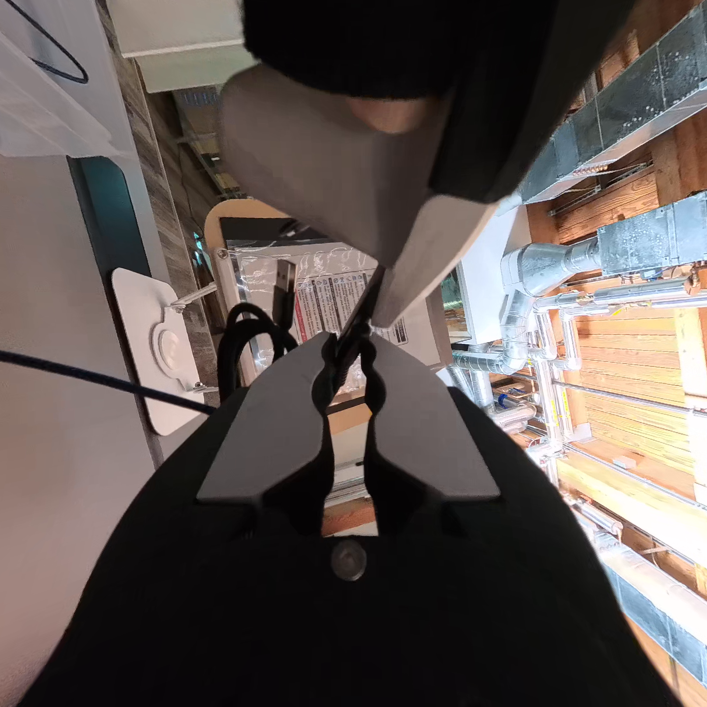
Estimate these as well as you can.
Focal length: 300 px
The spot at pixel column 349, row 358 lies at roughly 12.6 centimeters from the camera.
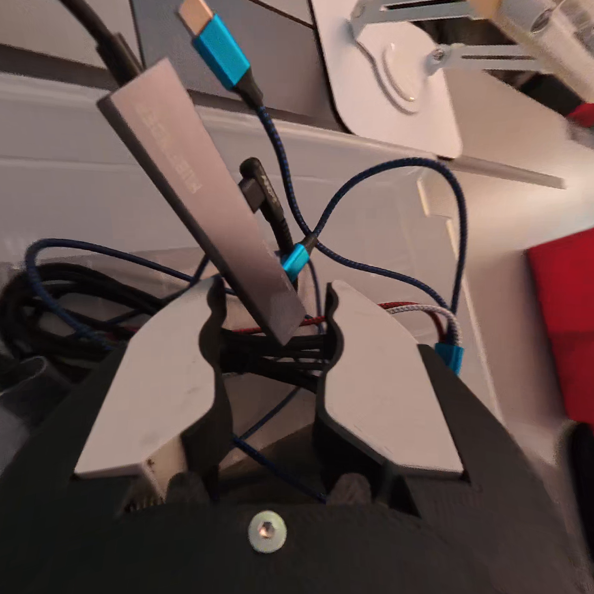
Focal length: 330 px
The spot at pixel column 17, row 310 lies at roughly 13.0 centimeters from the camera.
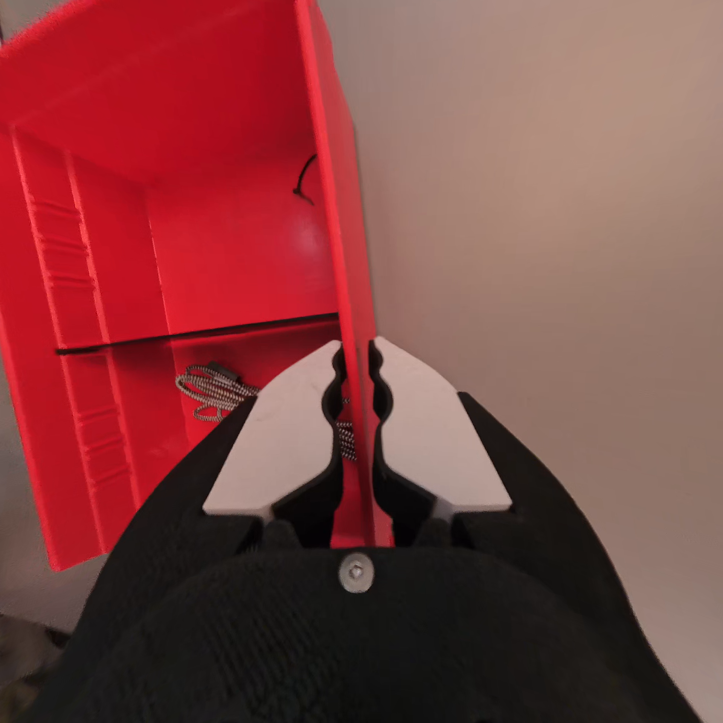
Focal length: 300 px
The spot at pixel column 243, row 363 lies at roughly 24.6 centimeters from the camera.
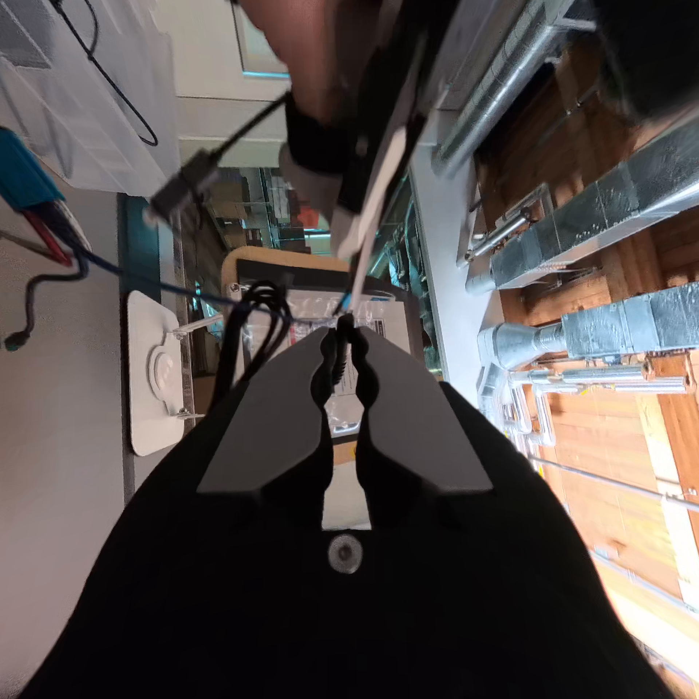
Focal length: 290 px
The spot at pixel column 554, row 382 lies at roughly 220.7 centimeters from the camera.
